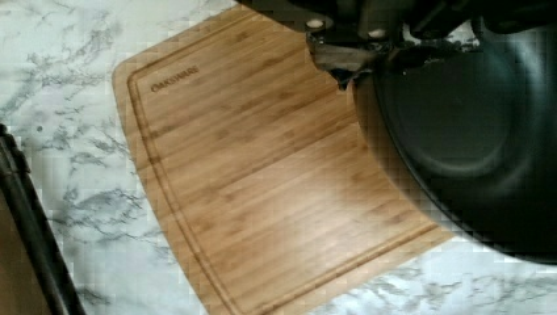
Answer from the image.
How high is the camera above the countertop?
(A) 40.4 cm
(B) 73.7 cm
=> (A)
